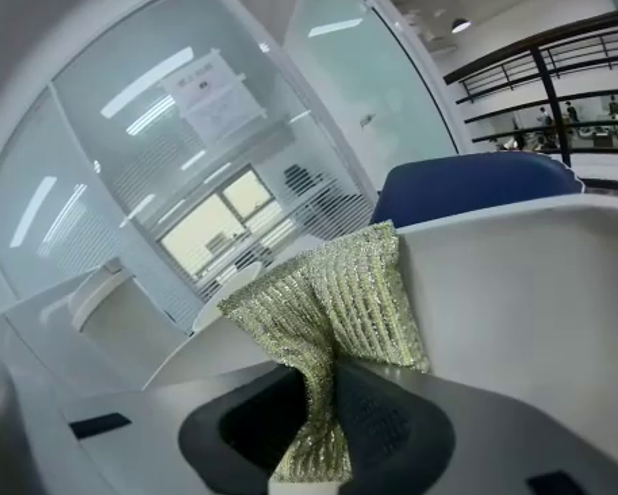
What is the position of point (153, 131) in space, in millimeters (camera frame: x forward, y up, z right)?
(809, 570, -766)

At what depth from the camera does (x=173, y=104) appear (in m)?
0.810

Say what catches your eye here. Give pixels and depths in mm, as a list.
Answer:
- scrubber (337, 307): 101 mm

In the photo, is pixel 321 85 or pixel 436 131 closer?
pixel 321 85

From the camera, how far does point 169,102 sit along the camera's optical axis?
80.0 centimetres

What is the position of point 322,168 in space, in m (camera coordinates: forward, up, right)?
(1.105, 0.442, 0.073)

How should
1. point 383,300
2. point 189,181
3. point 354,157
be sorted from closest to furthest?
point 383,300 → point 189,181 → point 354,157

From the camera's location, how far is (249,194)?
3.356ft

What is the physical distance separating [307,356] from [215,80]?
4.120 ft

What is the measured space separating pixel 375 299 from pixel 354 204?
3.813ft

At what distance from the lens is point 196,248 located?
3.242 ft

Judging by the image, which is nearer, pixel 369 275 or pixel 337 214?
pixel 369 275

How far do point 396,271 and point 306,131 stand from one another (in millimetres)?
1143

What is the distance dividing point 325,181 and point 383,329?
1105 mm

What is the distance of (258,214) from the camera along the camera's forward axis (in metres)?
1.055

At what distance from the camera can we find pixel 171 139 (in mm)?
846

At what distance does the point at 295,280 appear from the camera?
107mm

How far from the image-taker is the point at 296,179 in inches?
42.23
